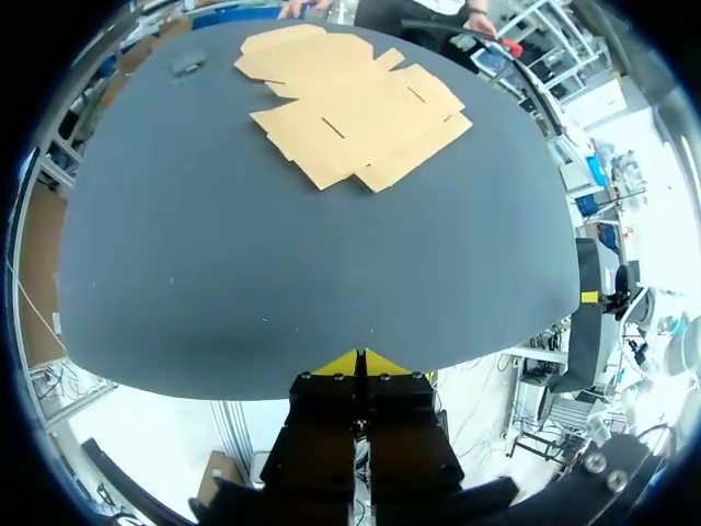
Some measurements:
Estimate how far from the lens the box @ (351, 104) is. Measure in cm. -> 26.5 cm.
Give me the depth of the surface at (439, 250). Measure in cm. -> 27.9 cm.
How far from the box @ (351, 104) is the surface at (180, 294), in cm? -> 31.9 cm.
Depth check: is the surface at (261, 272) in front of the surface at (498, 192) from the camera's point of view? Answer yes or no. -> Yes.
